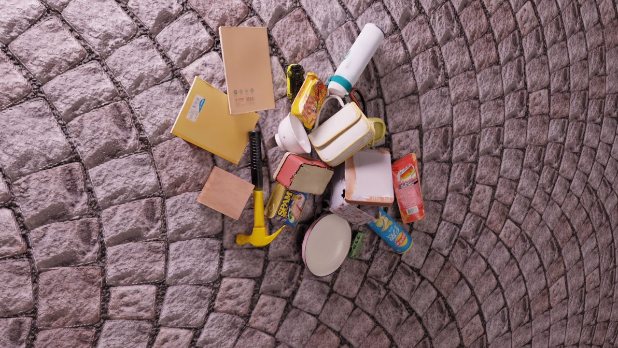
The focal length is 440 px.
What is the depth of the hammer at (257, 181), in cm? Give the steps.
Edge pixels: (258, 130), (244, 244)
Physical size across the view ~ 29.7 cm
Size in pixels = sqrt((258 - 244)**2 + (244 - 130)**2) = 115 px
Depth = focal length * physical size / size in pixels = 440 * 29.7 / 115 = 113.6 cm
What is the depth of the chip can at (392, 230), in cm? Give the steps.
Edge pixels: (376, 219), (409, 249)
Physical size across the view ~ 13.9 cm
Size in pixels = sqrt((409 - 376)**2 + (249 - 219)**2) = 45 px
Depth = focal length * physical size / size in pixels = 440 * 13.9 / 45 = 135.9 cm
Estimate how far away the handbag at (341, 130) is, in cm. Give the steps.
Edge pixels: (318, 156), (367, 117)
Physical size across the view ~ 17.0 cm
Size in pixels = sqrt((367 - 318)**2 + (156 - 117)**2) = 63 px
Depth = focal length * physical size / size in pixels = 440 * 17.0 / 63 = 118.7 cm
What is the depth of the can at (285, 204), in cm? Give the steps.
Edge pixels: (297, 191), (284, 223)
Physical size across the view ~ 9.3 cm
Size in pixels = sqrt((297 - 284)**2 + (223 - 191)**2) = 35 px
Depth = focal length * physical size / size in pixels = 440 * 9.3 / 35 = 116.9 cm
